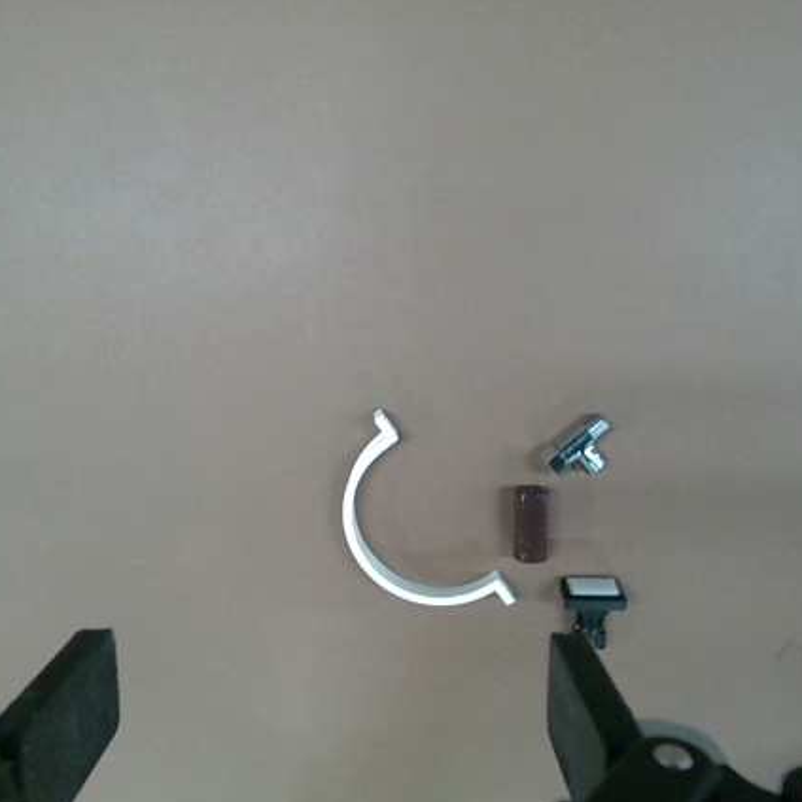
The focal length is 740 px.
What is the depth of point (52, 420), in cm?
65.0
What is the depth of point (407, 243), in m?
0.607
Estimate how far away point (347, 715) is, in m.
0.674
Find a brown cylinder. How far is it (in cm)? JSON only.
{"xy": [530, 549], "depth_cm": 61.3}
